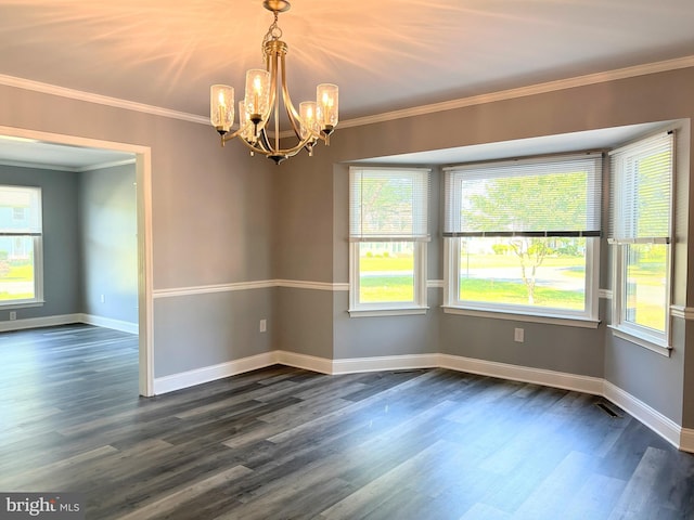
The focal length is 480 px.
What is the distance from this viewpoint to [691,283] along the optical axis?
10.3 feet

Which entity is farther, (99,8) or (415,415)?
(415,415)

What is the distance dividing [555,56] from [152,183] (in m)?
3.27

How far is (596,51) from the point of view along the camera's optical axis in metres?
2.95

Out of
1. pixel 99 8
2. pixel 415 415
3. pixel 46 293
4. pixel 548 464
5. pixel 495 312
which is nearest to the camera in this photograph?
pixel 99 8

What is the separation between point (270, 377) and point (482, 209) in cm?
268

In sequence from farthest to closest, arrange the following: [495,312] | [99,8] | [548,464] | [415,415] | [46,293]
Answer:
1. [46,293]
2. [495,312]
3. [415,415]
4. [548,464]
5. [99,8]

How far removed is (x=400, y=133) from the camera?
443cm

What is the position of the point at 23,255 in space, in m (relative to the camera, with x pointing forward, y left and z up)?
(7.34, 4.93, 0.07)

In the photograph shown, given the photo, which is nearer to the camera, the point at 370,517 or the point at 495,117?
the point at 370,517

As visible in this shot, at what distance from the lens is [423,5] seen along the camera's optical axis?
2352mm

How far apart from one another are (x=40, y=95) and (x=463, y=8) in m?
3.05

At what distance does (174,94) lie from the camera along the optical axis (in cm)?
378

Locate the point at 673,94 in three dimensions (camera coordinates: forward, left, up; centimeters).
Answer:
(314, -213, 108)

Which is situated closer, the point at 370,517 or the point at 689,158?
the point at 370,517

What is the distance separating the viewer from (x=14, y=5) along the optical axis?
7.66 feet

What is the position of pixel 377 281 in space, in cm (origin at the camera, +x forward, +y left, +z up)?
(502, -32, -22)

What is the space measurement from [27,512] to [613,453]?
3.37m

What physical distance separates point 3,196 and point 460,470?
748 cm

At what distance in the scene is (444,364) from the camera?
505 centimetres

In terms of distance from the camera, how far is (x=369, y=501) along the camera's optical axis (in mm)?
2529

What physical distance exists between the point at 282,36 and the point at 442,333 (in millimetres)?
3408

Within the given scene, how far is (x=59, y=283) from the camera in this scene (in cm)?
770
